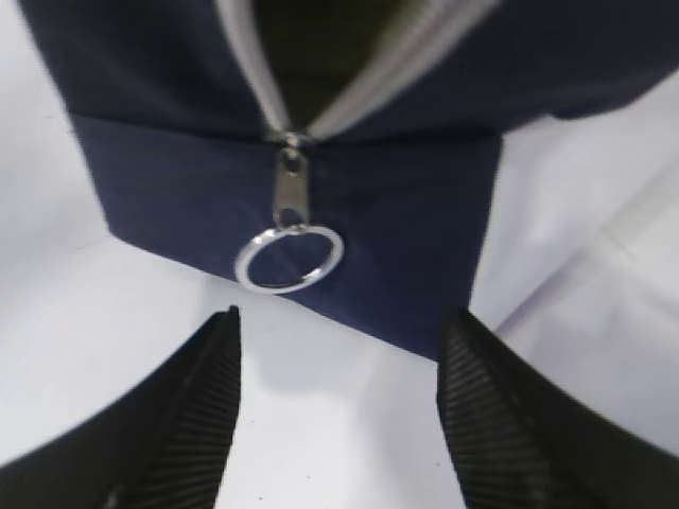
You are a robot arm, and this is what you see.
What's the camera's distance to the spot at (x=337, y=357), in mm? No need to be exact. Digits only. -> 199
Tell which is farther away: the spot at (x=82, y=128) or the spot at (x=594, y=317). -> spot at (x=594, y=317)
Need depth of the spot at (x=283, y=200) from the camera. Measure in mm. No need to be exact. Digits only. -> 131
what's the gap in depth from the spot at (x=324, y=476) to the spot at (x=22, y=57)
Measure in mm. No need to be exact. Digits only. -> 86
Work out how far the spot at (x=326, y=99) is from the camera's viewpoint. Measure in mm. No need to be exact. Digits only. -> 97
Distance between the spot at (x=337, y=357) and the spot at (x=82, y=128) please
Measure in mm. No need to be exact. Digits only. -> 120
what's the real distance the spot at (x=594, y=317) to the spot at (x=326, y=99)
Measure in mm. No need to be exact. Digits only. -> 155
Give an estimate of the distance between the spot at (x=324, y=476) and the spot at (x=283, y=200). Measure in mm. No need to be exact. Digits only. -> 106
